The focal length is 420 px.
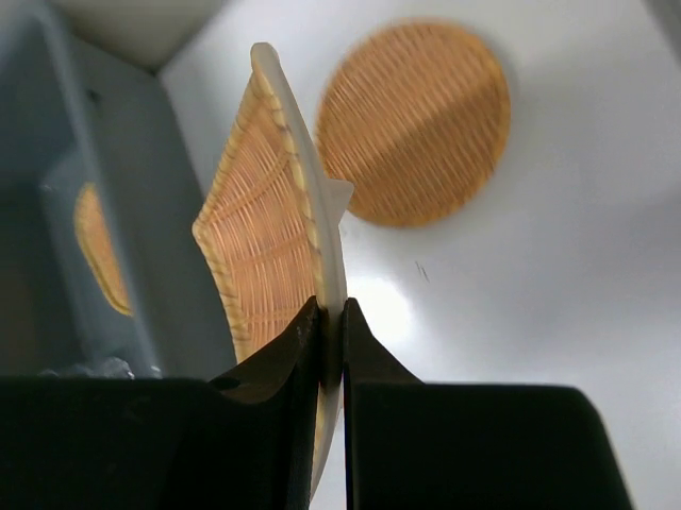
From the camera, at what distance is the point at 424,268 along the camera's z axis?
14.83 inches

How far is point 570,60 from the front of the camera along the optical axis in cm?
31.2

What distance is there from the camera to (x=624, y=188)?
0.989 feet

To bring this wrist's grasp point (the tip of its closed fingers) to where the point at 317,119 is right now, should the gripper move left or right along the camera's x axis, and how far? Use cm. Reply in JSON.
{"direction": "left", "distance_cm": 2.5}

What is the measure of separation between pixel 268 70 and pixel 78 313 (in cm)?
63.6

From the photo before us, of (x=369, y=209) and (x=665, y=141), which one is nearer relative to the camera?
(x=665, y=141)

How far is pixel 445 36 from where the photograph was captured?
338 mm

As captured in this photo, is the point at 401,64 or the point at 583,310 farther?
the point at 401,64

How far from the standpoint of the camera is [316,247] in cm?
13.0

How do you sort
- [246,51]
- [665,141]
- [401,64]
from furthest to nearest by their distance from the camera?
1. [246,51]
2. [401,64]
3. [665,141]

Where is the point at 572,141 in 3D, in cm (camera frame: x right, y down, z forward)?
(16.9, -8.4, 31.5)

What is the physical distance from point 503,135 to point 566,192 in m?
0.065

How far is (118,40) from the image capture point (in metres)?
0.489

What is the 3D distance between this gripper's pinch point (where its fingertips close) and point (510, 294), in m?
0.239

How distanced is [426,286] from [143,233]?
0.853ft

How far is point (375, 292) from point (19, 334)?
50.3cm

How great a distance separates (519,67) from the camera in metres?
0.328

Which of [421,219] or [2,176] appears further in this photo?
[2,176]

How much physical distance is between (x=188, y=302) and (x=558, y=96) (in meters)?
0.354

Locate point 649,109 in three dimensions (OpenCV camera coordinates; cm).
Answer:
(21.2, -10.1, 29.3)

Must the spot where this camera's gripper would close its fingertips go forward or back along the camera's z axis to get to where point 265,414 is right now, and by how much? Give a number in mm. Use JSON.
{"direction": "back", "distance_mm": 104}

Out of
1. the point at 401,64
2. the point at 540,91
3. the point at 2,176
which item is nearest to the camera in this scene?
the point at 540,91

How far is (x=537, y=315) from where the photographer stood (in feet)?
1.097

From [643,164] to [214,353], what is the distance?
0.377 metres

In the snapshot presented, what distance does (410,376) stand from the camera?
0.079 metres

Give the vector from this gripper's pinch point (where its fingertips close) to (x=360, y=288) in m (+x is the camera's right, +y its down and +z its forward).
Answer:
(0.016, 0.017, 0.259)

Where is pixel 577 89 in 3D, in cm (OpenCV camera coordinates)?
(17.1, -12.2, 31.2)
